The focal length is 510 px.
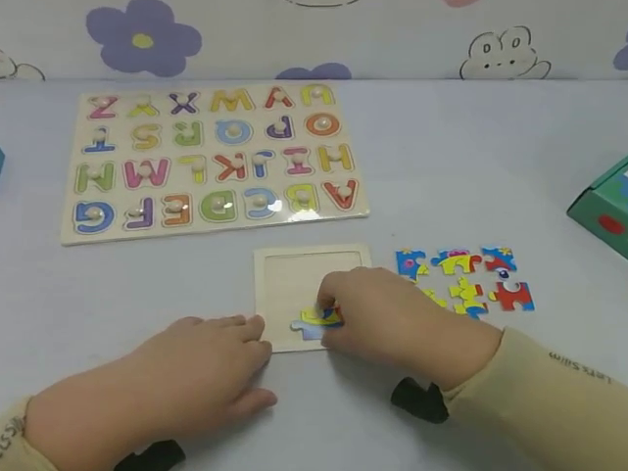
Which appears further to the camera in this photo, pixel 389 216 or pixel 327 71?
pixel 327 71

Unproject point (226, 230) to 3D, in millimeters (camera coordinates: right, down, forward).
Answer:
(-85, -6, 498)

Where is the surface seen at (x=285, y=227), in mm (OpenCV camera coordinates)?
(-28, -9, 502)

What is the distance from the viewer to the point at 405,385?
40.5 centimetres

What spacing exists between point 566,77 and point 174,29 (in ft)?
1.62

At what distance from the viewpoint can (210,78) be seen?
0.62 metres

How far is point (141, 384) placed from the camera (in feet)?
0.99

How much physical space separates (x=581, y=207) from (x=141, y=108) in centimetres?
49.2

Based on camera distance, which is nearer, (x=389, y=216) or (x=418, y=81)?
(x=389, y=216)

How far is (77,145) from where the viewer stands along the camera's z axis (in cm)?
54.9

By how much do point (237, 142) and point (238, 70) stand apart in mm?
118

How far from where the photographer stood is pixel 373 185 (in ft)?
1.75

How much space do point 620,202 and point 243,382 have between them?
38.8cm

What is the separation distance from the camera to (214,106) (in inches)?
23.19

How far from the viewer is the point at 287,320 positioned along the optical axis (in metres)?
0.45

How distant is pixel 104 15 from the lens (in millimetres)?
534

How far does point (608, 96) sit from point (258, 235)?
19.71 inches

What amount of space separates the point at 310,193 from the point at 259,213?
2.27 inches

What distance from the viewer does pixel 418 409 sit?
0.39 m

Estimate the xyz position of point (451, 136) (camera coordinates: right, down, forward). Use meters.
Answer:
(0.160, -0.128, 0.585)

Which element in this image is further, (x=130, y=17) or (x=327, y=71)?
(x=327, y=71)
